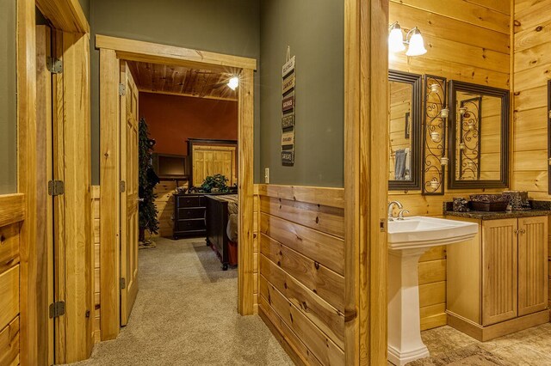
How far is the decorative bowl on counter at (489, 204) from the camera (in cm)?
253.1
